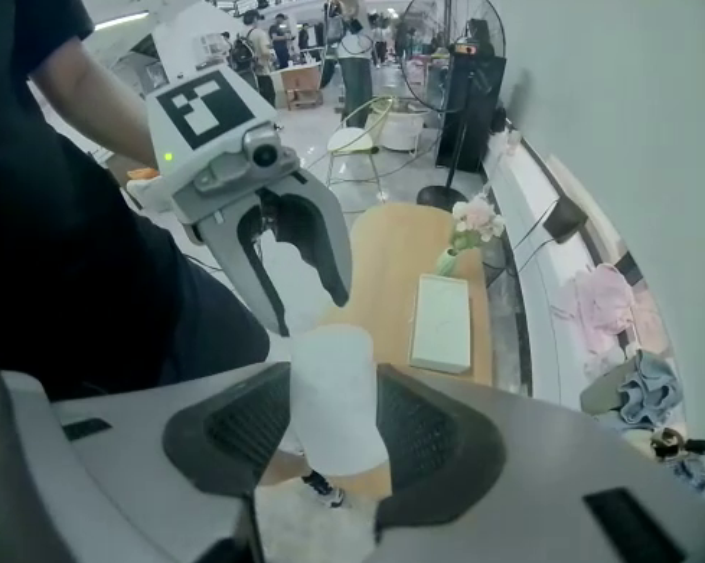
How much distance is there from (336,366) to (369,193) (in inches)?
69.29

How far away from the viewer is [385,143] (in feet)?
6.567

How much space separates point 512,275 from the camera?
1.171 meters

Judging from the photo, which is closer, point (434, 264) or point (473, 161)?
point (434, 264)

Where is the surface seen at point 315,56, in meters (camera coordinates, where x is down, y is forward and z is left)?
(-4.004, 2.677, 0.610)

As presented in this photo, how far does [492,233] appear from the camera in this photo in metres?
0.504

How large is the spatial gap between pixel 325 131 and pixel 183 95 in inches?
118.87

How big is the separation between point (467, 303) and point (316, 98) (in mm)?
4287

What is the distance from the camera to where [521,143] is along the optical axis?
1380 mm

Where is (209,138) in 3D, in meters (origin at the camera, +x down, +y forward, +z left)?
(-0.091, 0.105, 0.092)

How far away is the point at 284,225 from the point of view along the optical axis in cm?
18.9

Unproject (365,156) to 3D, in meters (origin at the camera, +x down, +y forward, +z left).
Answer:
(-1.291, 2.027, -0.148)

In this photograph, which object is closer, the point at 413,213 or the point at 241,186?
the point at 241,186

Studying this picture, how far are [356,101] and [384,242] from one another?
1714 millimetres

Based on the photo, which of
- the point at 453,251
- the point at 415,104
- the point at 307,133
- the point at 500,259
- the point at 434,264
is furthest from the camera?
the point at 307,133

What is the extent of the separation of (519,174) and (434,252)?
3.563 feet

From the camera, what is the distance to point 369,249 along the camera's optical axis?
31.47 inches

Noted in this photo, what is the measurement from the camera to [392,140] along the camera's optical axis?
1942 millimetres

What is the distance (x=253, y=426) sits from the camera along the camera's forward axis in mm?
79

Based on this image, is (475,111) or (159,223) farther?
(159,223)

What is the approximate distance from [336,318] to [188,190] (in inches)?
22.53

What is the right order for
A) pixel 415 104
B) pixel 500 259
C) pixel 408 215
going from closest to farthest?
pixel 408 215 < pixel 500 259 < pixel 415 104

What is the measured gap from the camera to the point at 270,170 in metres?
0.143
